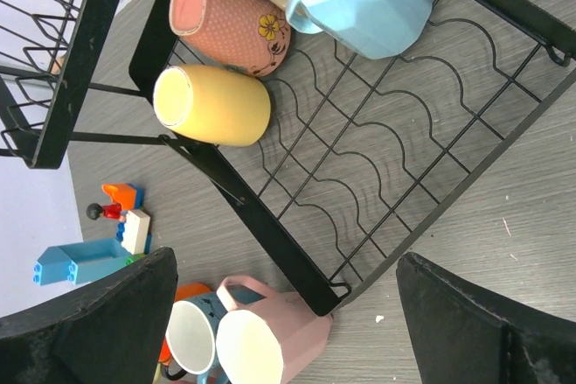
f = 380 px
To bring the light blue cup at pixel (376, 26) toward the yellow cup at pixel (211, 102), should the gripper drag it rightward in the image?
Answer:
no
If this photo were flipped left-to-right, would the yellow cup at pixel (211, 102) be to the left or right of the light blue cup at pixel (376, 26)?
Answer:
right
